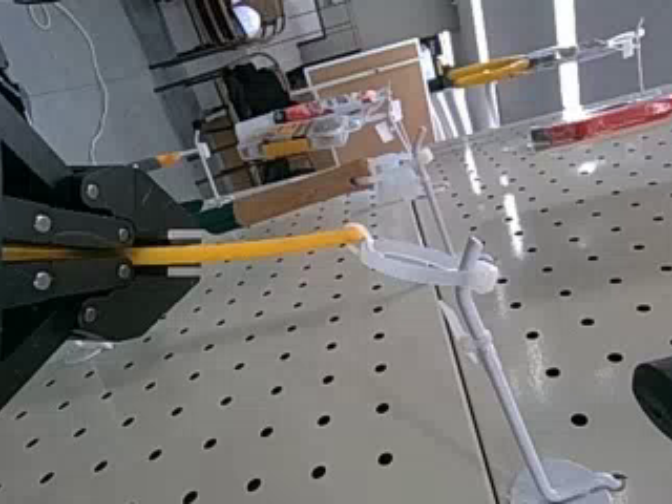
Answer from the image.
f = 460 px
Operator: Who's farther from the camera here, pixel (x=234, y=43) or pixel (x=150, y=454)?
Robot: pixel (x=234, y=43)
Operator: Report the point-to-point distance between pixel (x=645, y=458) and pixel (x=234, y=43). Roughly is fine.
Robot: 3462 millimeters
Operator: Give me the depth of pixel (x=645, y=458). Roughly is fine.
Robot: 152 millimeters
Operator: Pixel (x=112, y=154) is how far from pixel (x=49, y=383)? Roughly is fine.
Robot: 2684 millimeters
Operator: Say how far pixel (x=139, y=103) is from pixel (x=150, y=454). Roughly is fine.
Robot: 3233 millimeters
